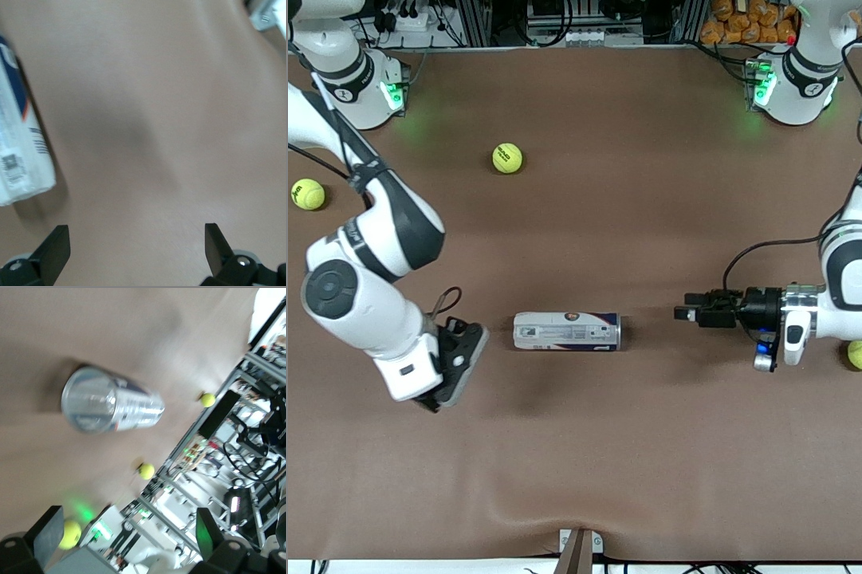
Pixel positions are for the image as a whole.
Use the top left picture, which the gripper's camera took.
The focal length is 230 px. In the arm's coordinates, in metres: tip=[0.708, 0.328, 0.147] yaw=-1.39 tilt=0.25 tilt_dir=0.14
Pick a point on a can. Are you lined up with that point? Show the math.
Can: at (3, 113)
Going straight down, the gripper lands at: (142, 203)
Error right in the image ≈ -0.162 m
Error up in the image ≈ 0.112 m
Image right, in the arm's axes = (cos(yaw), sin(yaw)) = (cos(-1.39), sin(-1.39)) = (0.180, -0.984)
Image up, in the arm's axes = (-sin(yaw), cos(yaw)) = (0.984, 0.180)
Move = error right · image right + error up · image up = -0.162 · (0.180, -0.984) + 0.112 · (0.984, 0.180) = (0.081, 0.180) m
New position = tip + move = (0.708, 0.328) + (0.081, 0.180) = (0.789, 0.508) m
Distance to move = √(0.081² + 0.180²) = 0.197 m
Lined up (within 0.02 m)? 0.197 ≥ 0.02, so no
